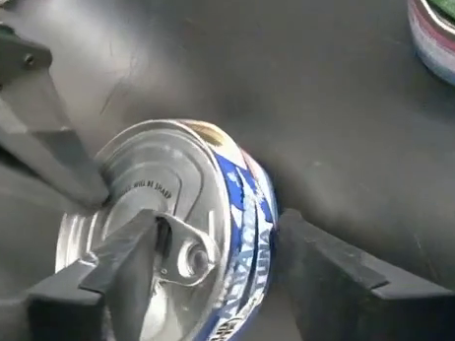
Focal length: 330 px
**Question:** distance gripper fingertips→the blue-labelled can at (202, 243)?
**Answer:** 11 mm

